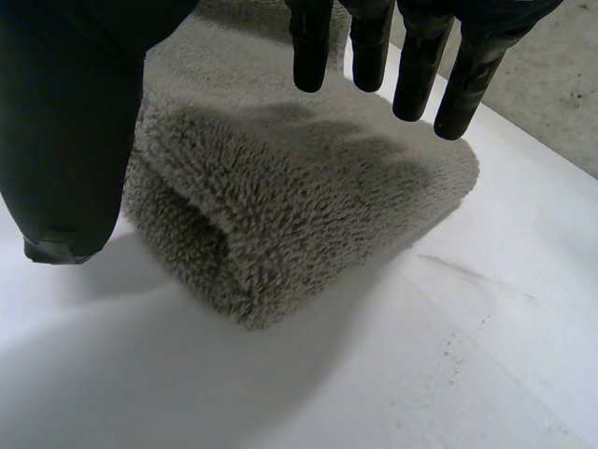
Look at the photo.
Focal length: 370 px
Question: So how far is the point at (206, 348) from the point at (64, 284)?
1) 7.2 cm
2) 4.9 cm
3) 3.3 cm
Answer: 2

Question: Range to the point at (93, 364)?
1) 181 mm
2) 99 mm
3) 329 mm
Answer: 2

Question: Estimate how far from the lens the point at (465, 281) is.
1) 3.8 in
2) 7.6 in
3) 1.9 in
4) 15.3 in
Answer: 2

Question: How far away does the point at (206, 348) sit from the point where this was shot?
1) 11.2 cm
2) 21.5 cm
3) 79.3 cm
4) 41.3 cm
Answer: 1

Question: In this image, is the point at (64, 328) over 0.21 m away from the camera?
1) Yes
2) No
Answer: 2

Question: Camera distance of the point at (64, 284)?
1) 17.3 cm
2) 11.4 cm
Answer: 2

